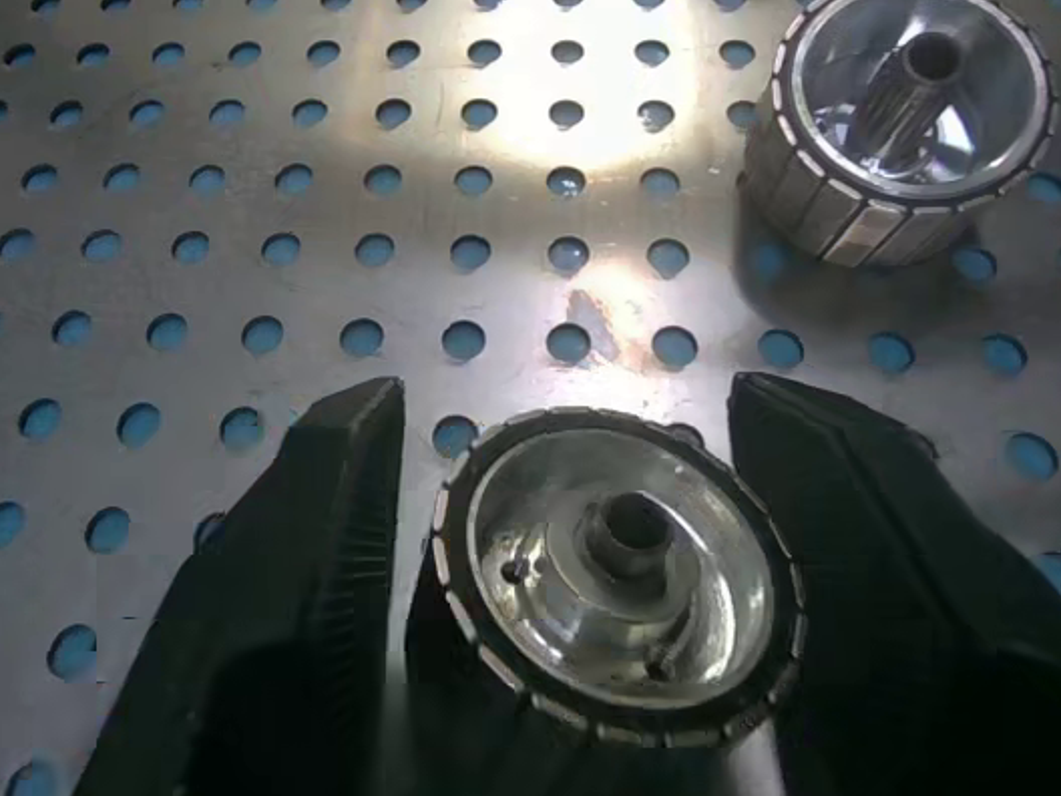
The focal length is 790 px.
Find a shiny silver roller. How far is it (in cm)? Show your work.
Position in the image: (909, 107)
Edge pixels: (796, 22), (982, 208)
Apparent span = sqrt((982 - 796)^2 + (208 - 22)^2) = 263 px
Physical span ≈ 3.8 cm
Distance = focal length * physical span / apparent span = 790 * 3.8 / 263 = 11.4 cm
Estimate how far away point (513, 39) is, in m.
0.154
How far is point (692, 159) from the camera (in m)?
0.137
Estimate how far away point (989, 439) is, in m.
0.109
